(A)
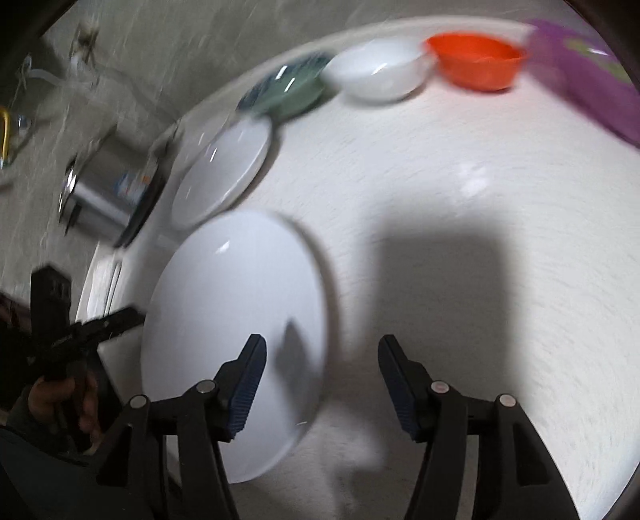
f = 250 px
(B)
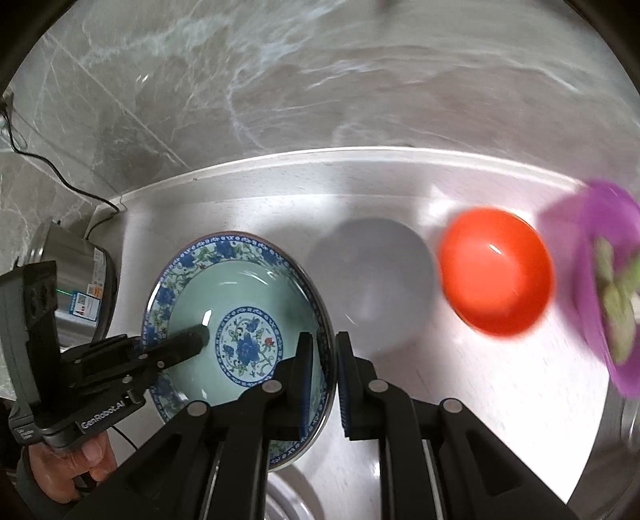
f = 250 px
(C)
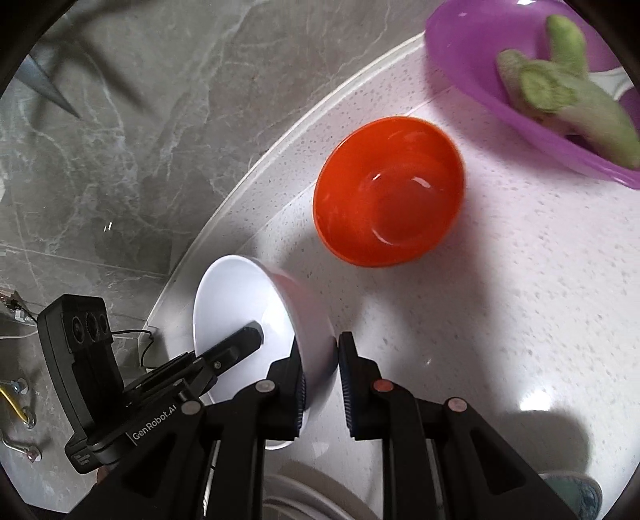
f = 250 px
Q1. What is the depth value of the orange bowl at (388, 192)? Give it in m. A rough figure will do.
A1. 0.18

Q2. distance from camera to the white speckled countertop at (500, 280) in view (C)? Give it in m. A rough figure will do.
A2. 0.12

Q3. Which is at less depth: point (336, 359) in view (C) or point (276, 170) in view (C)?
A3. point (336, 359) in view (C)

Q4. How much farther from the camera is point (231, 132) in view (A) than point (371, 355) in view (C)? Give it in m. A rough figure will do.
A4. 0.14

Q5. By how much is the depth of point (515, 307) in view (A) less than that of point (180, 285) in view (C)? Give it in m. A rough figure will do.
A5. 0.25

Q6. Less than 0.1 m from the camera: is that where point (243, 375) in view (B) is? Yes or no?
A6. no

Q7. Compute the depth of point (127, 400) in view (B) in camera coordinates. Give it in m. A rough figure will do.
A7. 0.09

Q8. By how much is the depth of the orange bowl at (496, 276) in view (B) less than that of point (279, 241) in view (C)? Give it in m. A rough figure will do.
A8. 0.09

